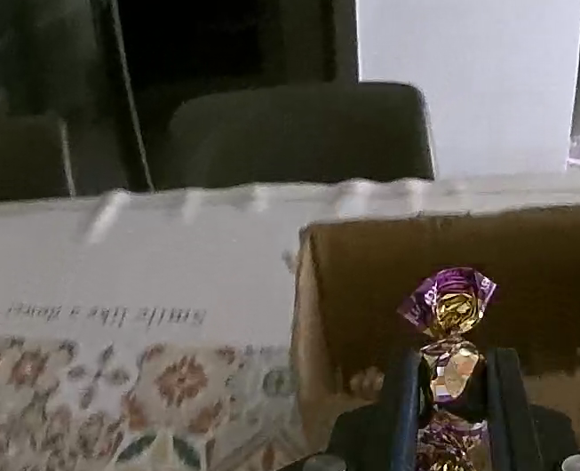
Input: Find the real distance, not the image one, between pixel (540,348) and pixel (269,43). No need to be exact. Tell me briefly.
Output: roughly 139 centimeters
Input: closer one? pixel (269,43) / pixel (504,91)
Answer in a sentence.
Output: Pixel (504,91) is nearer.
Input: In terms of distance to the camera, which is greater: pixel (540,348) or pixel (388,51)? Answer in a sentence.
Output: Pixel (388,51) sits farther back.
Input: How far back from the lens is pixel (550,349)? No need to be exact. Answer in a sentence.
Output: Its depth is about 39 centimeters.
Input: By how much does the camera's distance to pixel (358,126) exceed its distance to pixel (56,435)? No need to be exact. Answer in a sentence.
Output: My estimate is 29 centimeters.
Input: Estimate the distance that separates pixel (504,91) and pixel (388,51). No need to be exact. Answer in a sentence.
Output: They're about 34 centimeters apart.
